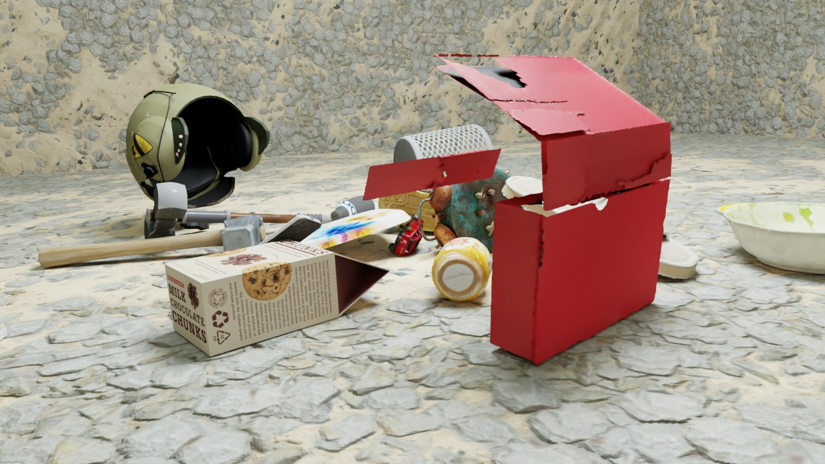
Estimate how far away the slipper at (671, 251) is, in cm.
74.8
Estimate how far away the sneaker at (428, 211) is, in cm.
99.2
